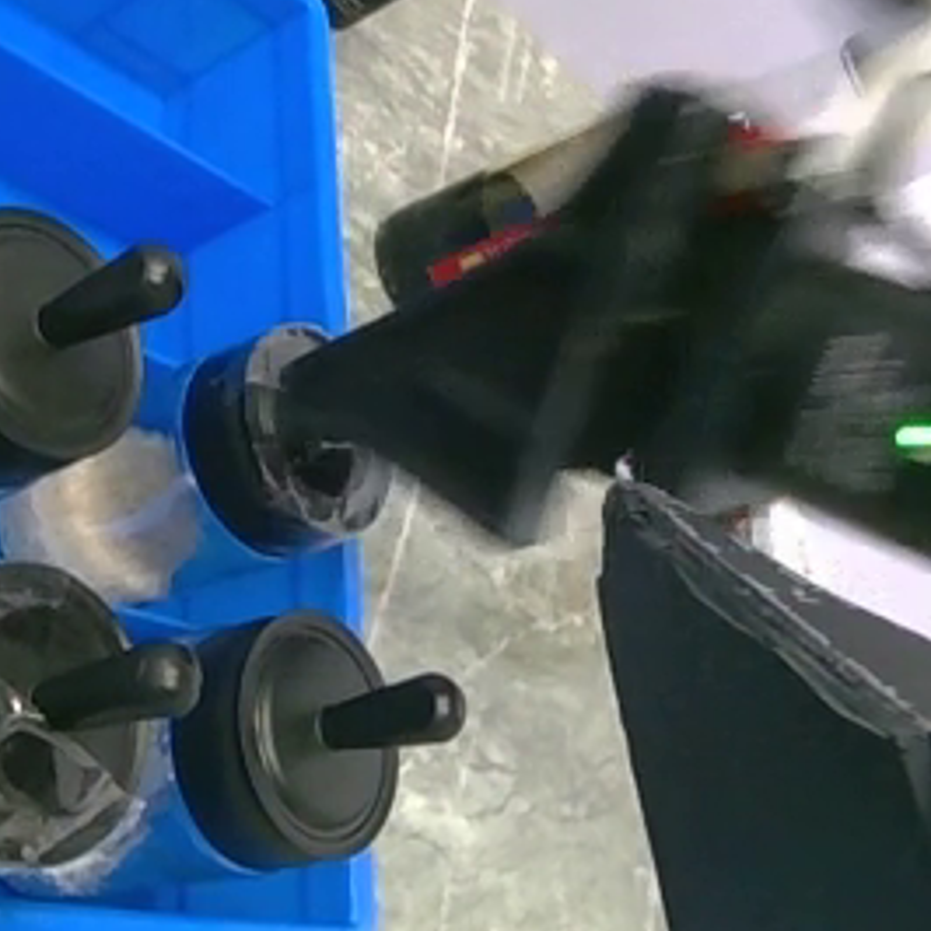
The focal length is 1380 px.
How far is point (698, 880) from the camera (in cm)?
11.6
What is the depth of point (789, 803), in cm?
9.5
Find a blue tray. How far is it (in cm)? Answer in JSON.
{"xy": [152, 36], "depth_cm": 53.4}
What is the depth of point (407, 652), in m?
0.577
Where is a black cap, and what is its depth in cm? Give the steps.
Location: (285, 754)
Endpoints: (235, 862), (355, 640)
Apparent size = √((355 - 235)² + (862 - 640)²) = 252 px
Real size ≈ 6.5 cm
Depth = focal length × real size / apparent size = 1380 × 6.5 / 252 = 35.6 cm
